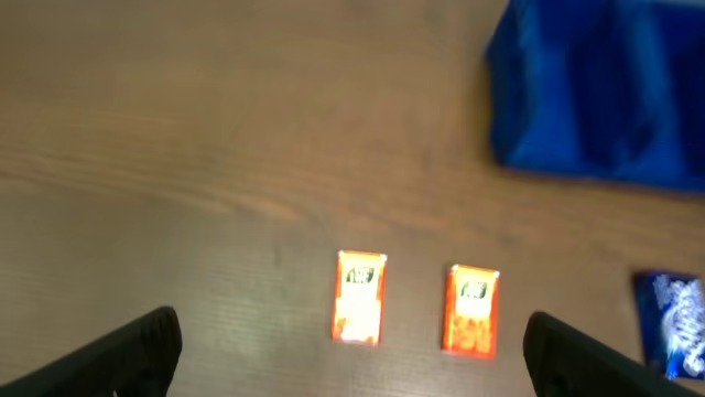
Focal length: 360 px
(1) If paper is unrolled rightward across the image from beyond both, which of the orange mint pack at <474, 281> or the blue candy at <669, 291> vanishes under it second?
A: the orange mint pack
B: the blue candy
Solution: B
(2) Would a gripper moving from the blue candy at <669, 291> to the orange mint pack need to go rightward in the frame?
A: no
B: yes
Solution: A
